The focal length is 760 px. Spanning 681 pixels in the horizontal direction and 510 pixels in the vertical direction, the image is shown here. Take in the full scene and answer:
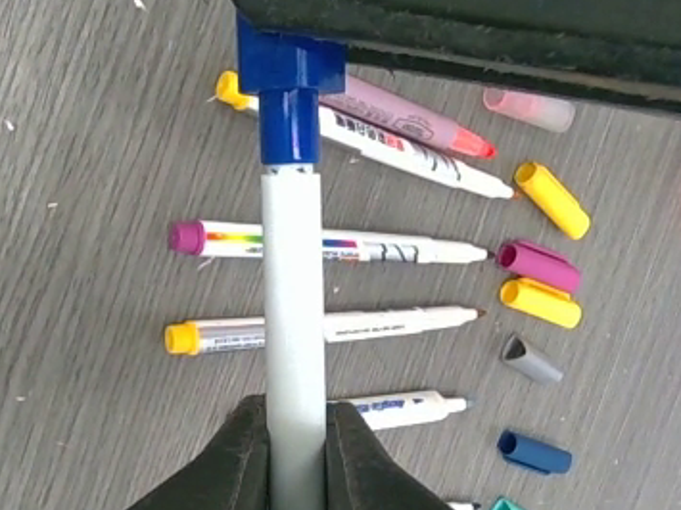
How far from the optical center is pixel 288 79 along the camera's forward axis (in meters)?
0.108

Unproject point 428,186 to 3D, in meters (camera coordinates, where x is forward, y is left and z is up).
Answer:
(0.284, -0.032, 0.025)

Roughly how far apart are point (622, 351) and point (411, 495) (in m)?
0.311

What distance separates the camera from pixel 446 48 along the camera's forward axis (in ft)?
0.294

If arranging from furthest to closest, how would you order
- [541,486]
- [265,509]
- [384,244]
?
[541,486], [384,244], [265,509]

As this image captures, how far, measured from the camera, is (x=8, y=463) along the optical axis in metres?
0.212

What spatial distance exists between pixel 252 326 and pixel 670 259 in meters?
0.238

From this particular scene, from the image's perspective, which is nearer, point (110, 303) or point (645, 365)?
point (110, 303)

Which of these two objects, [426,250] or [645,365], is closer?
[426,250]

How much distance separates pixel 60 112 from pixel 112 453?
0.341 ft

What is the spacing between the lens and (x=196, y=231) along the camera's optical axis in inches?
8.83

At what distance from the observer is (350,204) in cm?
26.5

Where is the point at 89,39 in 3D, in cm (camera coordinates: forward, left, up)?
(20.8, 6.8, 5.8)

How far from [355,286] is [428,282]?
0.113 feet

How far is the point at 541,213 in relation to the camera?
32.1 centimetres

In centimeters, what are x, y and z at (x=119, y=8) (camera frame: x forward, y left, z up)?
(21.1, 6.1, 6.7)

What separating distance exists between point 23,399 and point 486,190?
180mm

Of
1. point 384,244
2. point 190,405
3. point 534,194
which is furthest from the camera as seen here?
point 534,194

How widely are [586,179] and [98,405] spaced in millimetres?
224

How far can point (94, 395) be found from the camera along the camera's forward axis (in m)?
0.224

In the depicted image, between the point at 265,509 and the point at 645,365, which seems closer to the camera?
the point at 265,509

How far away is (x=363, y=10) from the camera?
3.70 inches

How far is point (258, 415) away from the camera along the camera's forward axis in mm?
128
